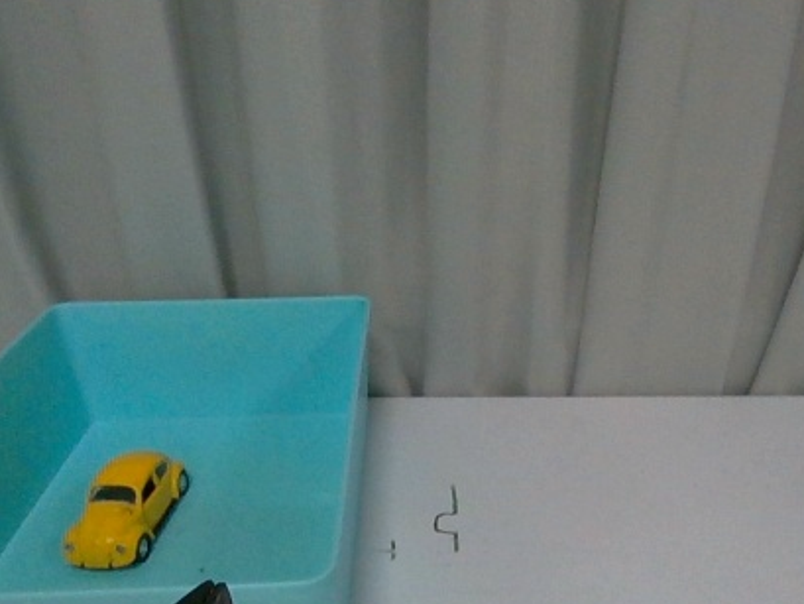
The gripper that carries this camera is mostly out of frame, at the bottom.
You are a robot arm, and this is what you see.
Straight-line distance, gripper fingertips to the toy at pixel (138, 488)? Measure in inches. 16.7 in
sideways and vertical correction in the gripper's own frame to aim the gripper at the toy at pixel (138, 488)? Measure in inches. left: 8.1 in / down: 7.9 in
